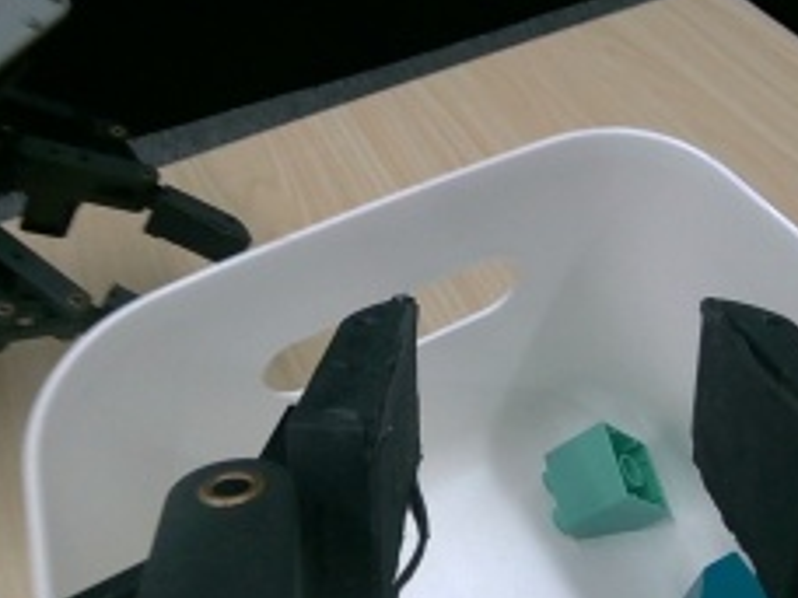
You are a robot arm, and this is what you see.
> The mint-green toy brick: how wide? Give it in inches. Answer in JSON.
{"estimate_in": 1.5}
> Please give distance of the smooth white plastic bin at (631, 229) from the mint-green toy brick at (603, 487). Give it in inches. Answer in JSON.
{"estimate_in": 3.8}
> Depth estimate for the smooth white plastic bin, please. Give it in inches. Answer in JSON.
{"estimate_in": 9.3}
